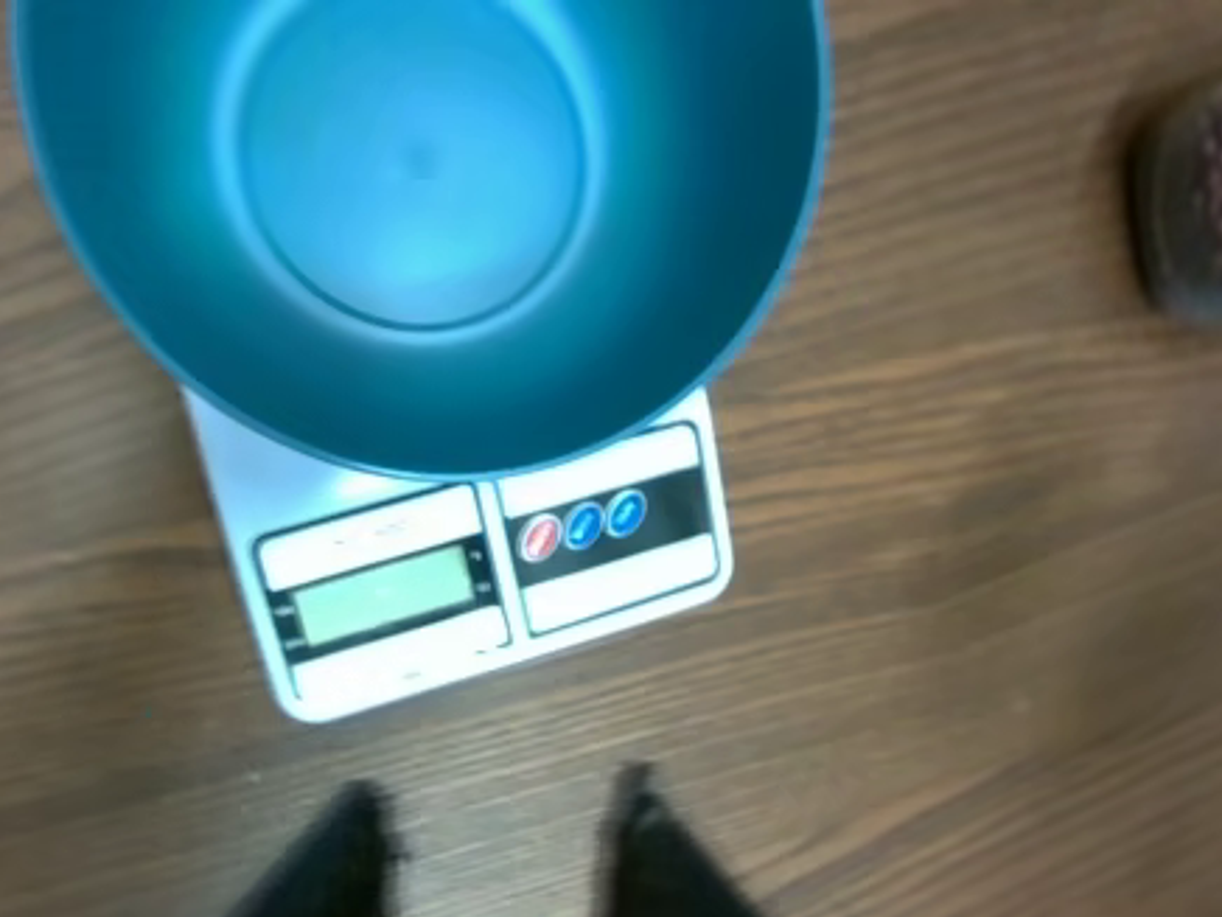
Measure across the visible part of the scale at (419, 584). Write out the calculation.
Real size ~ 15.2 cm
Edge pixels: (234, 564), (712, 431)
Size in the image = sqrt((712 - 234)**2 + (564 - 431)**2) = 496 px
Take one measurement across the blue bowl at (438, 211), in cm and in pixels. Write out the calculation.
Real size ~ 15.2 cm
Edge pixels: (71, 239), (802, 239)
Size in the image = 802 - 71 = 731 px
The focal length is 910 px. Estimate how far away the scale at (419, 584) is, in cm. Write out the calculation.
Depth = focal length * real size / size in the image = 910 * 15.2 / 496 = 27.9 cm
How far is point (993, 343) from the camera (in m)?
0.34
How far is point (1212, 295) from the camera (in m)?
0.32
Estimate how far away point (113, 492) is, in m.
0.27
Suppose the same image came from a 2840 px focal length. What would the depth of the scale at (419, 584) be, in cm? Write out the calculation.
Depth = focal length * real size / size in the image = 2840 * 15.2 / 496 = 87.0 cm
